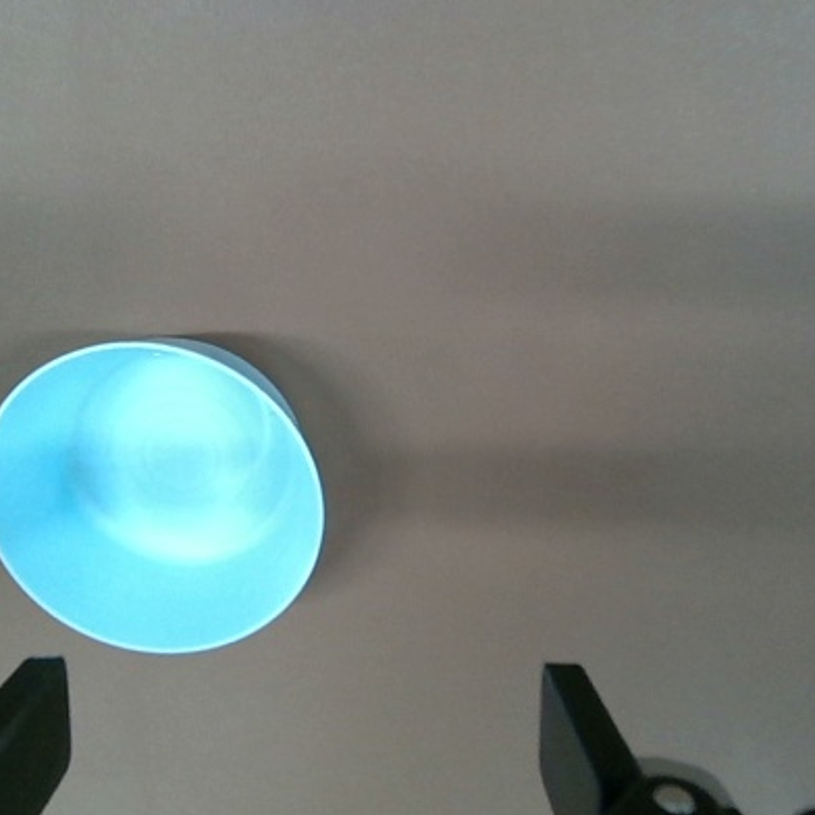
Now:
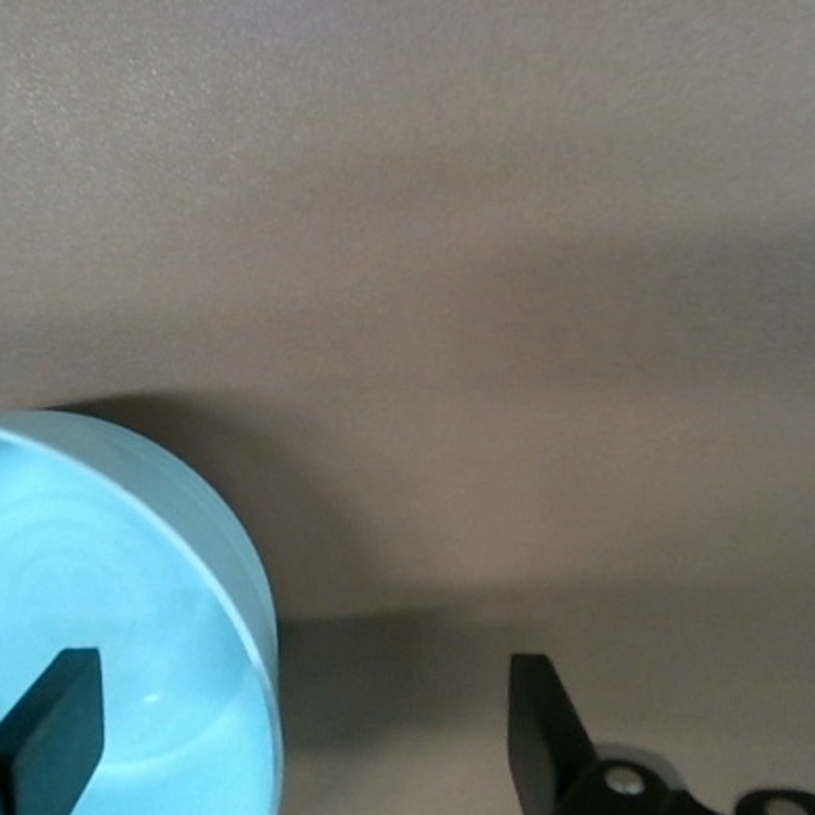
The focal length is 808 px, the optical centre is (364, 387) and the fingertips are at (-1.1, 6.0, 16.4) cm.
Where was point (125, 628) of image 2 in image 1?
[213, 467]
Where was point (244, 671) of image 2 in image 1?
[282, 496]
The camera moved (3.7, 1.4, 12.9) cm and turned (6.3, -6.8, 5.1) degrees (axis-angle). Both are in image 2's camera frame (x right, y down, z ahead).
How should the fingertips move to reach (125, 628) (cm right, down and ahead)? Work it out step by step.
Match in image 1: (213, 467)
Lens distortion: small
Without the rotation = (213, 467) rotated by (-6.3, 6.8, -5.1) degrees = (320, 565)
Parallax in x = 320 - 125 = 195 px
Pixels from centre = 320 - 364 = -44 px
Depth = (focal length × move right - pixels from centre × move ahead) / parallax = (808 × 3.7 - (-44) × 12.9) / 195 = (2989.6 - (-567.6)) / 195 = 3557.2 / 195 = 18.2 cm
Right of the camera = (x - centre x) × depth / focal length = (125 - 364) × 18.2 / 808 = -5.4 cm
Down from the camera = (y - centre y) × depth / focal length = (628 - 387) × 18.2 / 808 = 5.4 cm
Offset = (right, down, depth) - fingertips = (-5.4, 5.4, 18.2) - (-1.1, 6.0, 16.4) = (-4.3, -0.6, 1.8) cm
If I closed now, would that point be between the fingertips? no
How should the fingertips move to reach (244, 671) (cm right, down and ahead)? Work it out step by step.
Match in image 1: (282, 496)
Lens distortion: small
Without the rotation = (282, 496) rotated by (-6.3, 6.8, -5.1) degrees = (392, 590)
Parallax in x = 392 - 244 = 148 px
Pixels from centre = 392 - 364 = 28 px
Depth = (focal length × move right - pixels from centre × move ahead) / parallax = (808 × 3.7 - 28 × 12.9) / 148 = (2989.6 - 361.2) / 148 = 2628.4 / 148 = 17.8 cm
Right of the camera = (x - centre x) × depth / focal length = (244 - 364) × 17.8 / 808 = -2.6 cm
Down from the camera = (y - centre y) × depth / focal length = (671 - 387) × 17.8 / 808 = 6.3 cm
Offset = (right, down, depth) - fingertips = (-2.6, 6.3, 17.8) - (-1.1, 6.0, 16.4) = (-1.5, 0.3, 1.4) cm
If I closed now, would that point be between the fingertips? maybe
